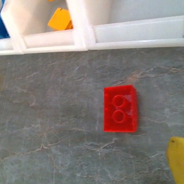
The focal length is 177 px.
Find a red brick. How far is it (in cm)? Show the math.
Location: (121, 108)
Endpoints: (120, 85), (120, 131)
Span in the image = 131 - 85 = 46 px
Real span ≈ 4.7 cm
Distance from the camera = focal length × real span / span in the image = 177 × 4.7 / 46 = 18.1 cm
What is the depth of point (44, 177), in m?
0.229
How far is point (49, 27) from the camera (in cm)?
31.0
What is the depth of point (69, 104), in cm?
24.3
